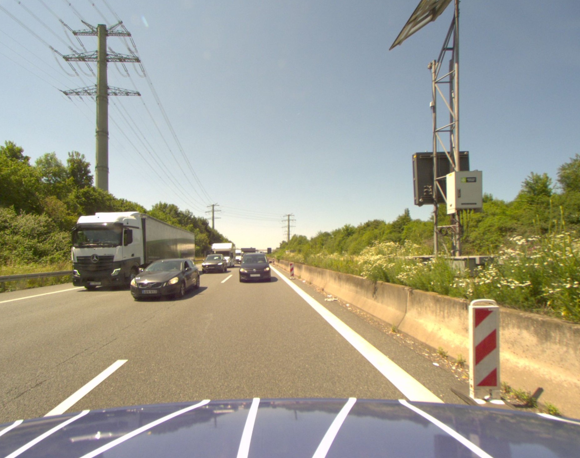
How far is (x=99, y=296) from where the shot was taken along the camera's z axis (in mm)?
11038

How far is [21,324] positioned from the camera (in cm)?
641

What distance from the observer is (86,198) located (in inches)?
1435

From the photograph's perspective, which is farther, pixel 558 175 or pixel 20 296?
pixel 558 175

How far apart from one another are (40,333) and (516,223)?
138 ft

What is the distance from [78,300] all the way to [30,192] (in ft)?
78.2

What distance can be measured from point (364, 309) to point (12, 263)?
74.9 ft

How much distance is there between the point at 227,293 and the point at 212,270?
39.2 ft

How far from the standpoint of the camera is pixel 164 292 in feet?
29.7

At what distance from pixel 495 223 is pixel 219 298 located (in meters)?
35.4

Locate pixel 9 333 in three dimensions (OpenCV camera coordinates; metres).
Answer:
(-6.35, 2.35, 5.47)

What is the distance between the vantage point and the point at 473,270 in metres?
4.85

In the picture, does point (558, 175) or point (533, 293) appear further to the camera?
point (558, 175)

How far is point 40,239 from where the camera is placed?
21.2 m

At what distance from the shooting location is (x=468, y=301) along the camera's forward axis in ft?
13.3

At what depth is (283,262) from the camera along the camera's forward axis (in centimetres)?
3068

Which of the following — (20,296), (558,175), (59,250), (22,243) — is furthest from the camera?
(558,175)

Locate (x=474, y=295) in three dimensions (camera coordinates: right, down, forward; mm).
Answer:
(2389, 907, 4014)

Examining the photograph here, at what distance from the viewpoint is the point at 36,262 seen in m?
18.5

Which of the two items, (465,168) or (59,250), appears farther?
(59,250)

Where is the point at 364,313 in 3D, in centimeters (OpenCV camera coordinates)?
(175, 210, 704)

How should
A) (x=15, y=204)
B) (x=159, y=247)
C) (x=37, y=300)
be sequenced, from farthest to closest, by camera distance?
(x=15, y=204) → (x=159, y=247) → (x=37, y=300)

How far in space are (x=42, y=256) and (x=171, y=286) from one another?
18.3 m
